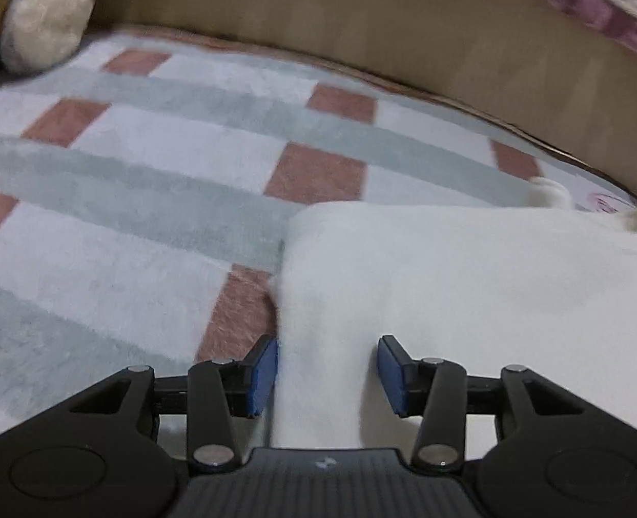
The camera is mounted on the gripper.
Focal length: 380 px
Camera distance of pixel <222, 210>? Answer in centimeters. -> About 24.7 centimeters.
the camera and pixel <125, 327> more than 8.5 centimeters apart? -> Yes.
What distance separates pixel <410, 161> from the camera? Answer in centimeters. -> About 33.0 centimeters.
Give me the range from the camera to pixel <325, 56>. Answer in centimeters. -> About 43.2 centimeters.
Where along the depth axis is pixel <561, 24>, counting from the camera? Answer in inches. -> About 12.4 inches.
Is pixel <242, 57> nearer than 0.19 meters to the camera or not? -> No.
